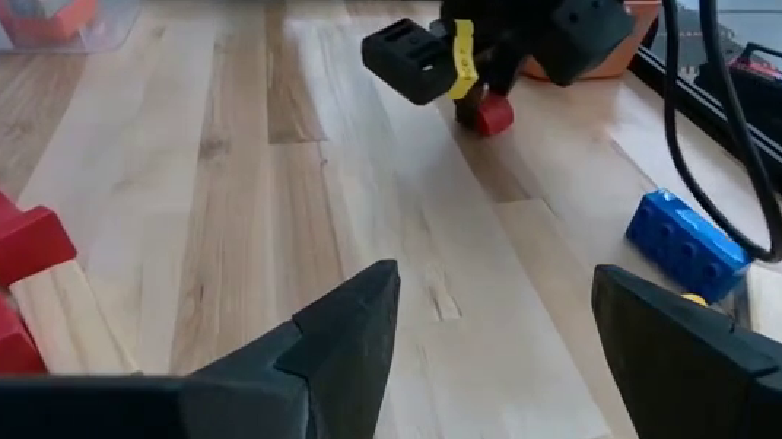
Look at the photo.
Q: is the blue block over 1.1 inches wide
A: yep
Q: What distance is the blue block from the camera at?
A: Its depth is about 10.5 inches.
